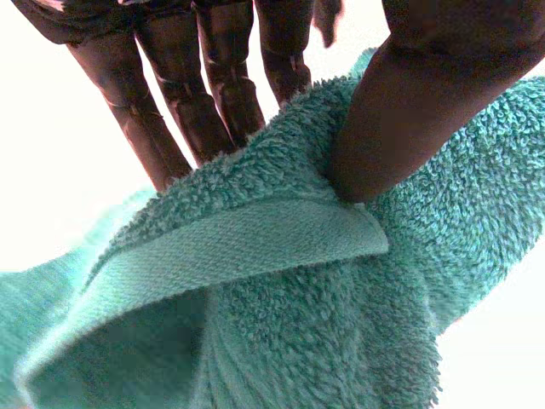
the spot at pixel [14, 103] camera depth = 53.1 centimeters.
